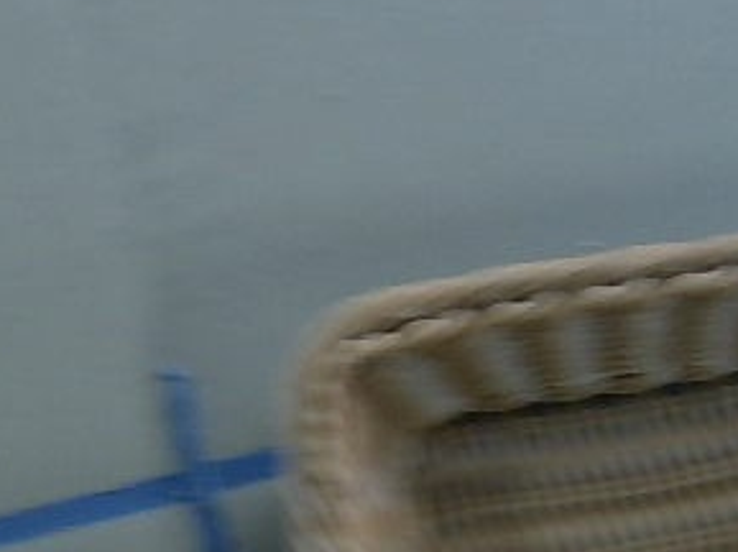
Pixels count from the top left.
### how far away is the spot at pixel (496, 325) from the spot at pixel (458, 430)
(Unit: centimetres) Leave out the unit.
6.1

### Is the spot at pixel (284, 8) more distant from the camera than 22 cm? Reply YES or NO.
YES

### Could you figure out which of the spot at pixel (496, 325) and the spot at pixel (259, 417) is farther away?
spot at pixel (259, 417)

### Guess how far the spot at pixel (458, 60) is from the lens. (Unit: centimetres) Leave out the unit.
40.5

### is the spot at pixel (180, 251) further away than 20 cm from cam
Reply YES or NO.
YES

